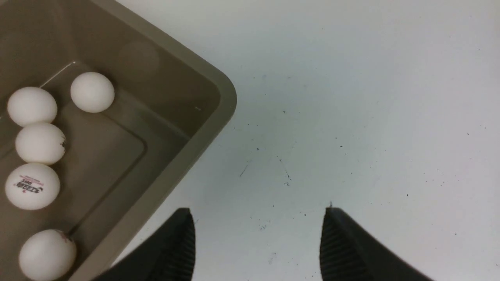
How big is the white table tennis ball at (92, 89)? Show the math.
Actual size ≈ 3.9 cm
Opposite edges: (92, 72), (92, 112)
Apparent size = 112 - 72 = 40 px
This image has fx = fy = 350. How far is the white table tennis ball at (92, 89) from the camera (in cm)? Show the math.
Distance from the camera = focal length × actual size / apparent size = 350 × 3.9 / 40 = 34.1 cm
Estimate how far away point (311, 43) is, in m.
0.480
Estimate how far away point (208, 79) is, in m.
0.310
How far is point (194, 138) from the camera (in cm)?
28.2
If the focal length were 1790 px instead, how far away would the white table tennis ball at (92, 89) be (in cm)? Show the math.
Distance from the camera = focal length × actual size / apparent size = 1790 × 3.9 / 40 = 174.5 cm
